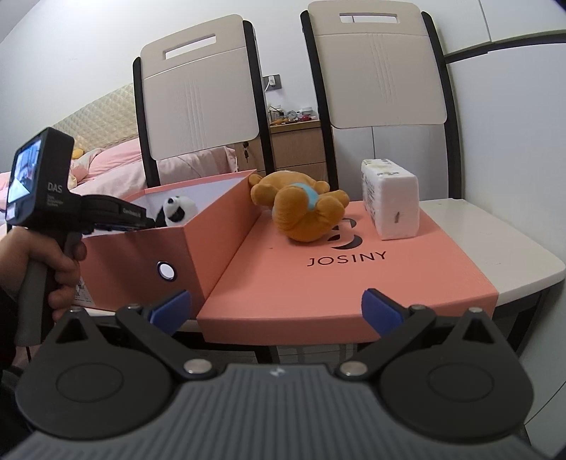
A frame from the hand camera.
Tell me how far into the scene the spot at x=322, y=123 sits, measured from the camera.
approx. 53.5 centimetres

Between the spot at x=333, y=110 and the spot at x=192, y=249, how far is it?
approx. 44.0 centimetres

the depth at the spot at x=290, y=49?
approx. 121.9 centimetres

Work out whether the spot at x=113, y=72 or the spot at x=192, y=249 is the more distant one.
the spot at x=113, y=72

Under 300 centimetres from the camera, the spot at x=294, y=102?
yes

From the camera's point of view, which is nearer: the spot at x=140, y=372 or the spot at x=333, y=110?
the spot at x=140, y=372

